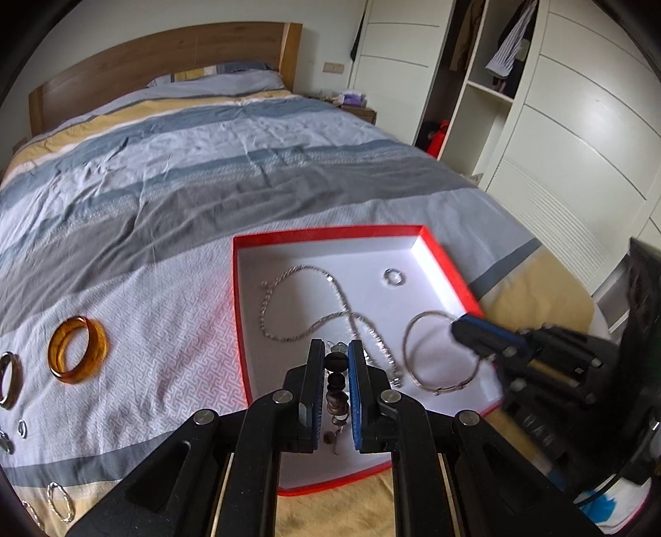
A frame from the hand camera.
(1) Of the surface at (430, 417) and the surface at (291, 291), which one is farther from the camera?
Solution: the surface at (291, 291)
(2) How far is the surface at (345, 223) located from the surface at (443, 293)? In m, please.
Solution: 0.142 meters
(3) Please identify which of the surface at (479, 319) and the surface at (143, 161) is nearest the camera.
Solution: the surface at (479, 319)
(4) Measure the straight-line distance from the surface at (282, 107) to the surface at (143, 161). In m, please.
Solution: 0.600 meters
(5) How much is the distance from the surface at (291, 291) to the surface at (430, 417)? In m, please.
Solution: 0.184 meters
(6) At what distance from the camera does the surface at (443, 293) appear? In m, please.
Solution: 0.256 meters
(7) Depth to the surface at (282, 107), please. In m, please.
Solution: 0.791 meters
